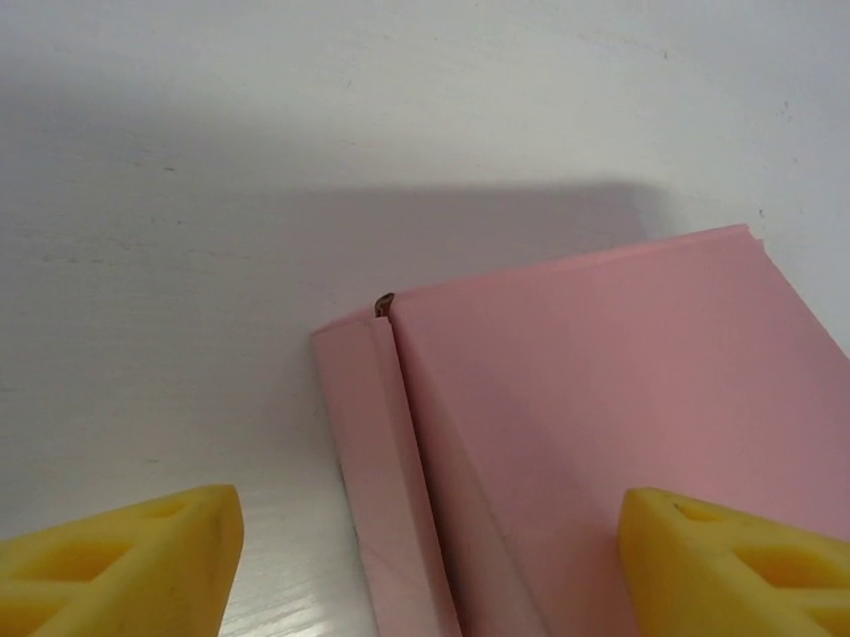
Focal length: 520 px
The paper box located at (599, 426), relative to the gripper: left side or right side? Right.
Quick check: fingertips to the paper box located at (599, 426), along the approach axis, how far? Around 1.7 centimetres.
